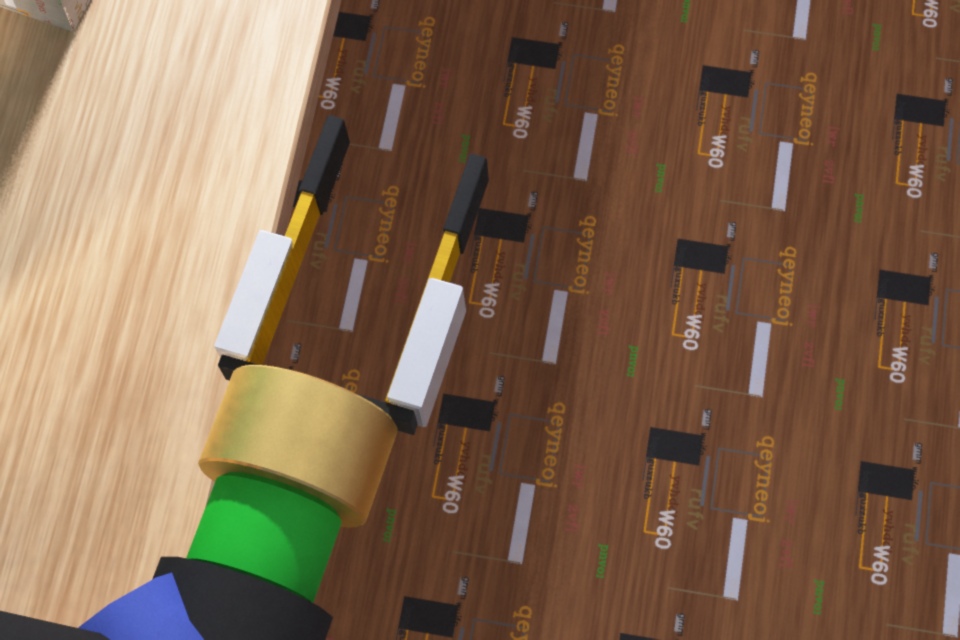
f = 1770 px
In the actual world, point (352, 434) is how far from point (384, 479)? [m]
1.08
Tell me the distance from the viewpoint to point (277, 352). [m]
1.88
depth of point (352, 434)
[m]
0.75
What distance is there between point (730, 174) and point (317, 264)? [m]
0.46
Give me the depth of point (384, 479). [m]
1.82
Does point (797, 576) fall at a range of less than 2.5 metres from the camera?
Yes
